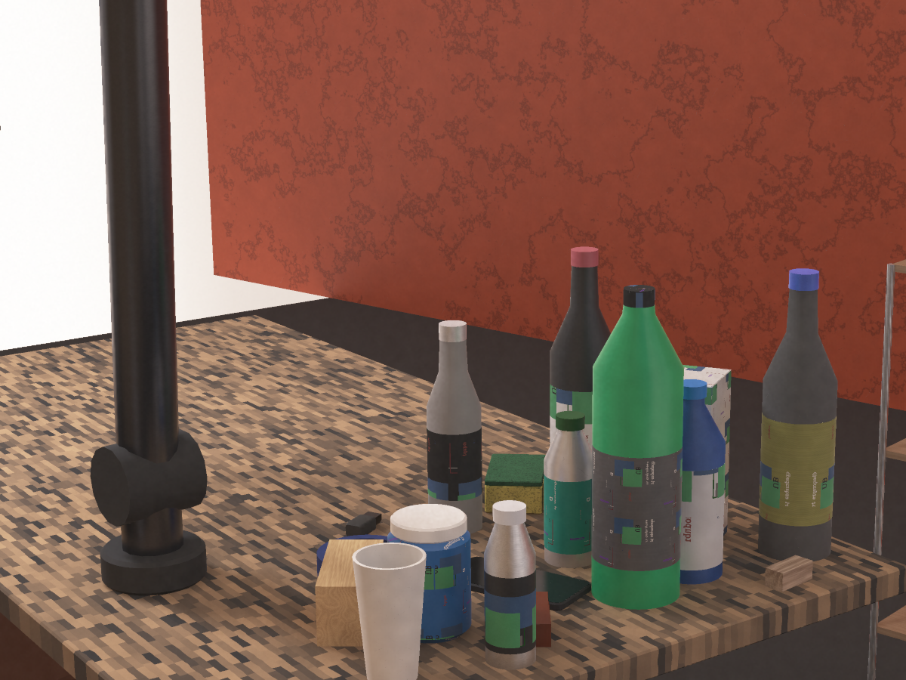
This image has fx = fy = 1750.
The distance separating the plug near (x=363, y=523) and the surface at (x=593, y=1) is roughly 4.08 m.
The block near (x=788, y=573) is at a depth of 1.74 m.
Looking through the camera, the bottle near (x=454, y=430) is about 1.88 m away.
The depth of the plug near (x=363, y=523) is 1.90 m.
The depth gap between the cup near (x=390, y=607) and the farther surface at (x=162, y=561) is 0.23 m.
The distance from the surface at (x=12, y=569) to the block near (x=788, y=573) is 0.80 m.
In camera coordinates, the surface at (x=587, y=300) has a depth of 1.90 m.
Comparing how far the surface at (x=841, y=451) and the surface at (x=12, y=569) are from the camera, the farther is the surface at (x=841, y=451).
